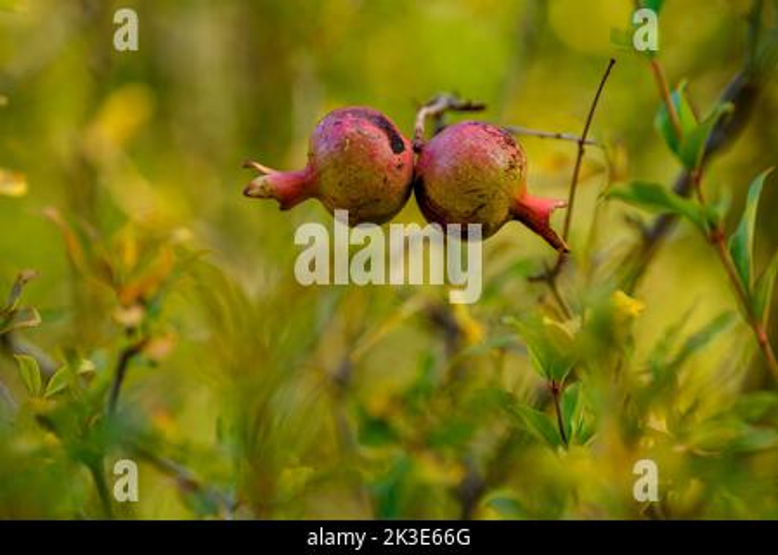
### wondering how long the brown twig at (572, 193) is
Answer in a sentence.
The estimated length of the brown twig at (572, 193) is 97 millimeters.

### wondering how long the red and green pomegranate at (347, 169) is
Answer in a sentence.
The estimated length of the red and green pomegranate at (347, 169) is 57 millimeters.

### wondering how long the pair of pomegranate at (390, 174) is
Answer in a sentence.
The estimated length of the pair of pomegranate at (390, 174) is 106 millimeters.

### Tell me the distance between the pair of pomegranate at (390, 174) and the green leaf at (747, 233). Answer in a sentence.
The green leaf at (747, 233) lies at a distance from the pair of pomegranate at (390, 174) of about 128 millimeters.

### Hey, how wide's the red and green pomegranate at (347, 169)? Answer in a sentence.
The estimated width of the red and green pomegranate at (347, 169) is 38 millimeters.

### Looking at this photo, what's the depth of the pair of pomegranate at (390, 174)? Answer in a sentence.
Seen from the camera, the pair of pomegranate at (390, 174) lies at a depth of 599 millimeters.

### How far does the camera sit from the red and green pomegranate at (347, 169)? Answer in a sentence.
The z-distance from the camera to the red and green pomegranate at (347, 169) is 599 millimeters.

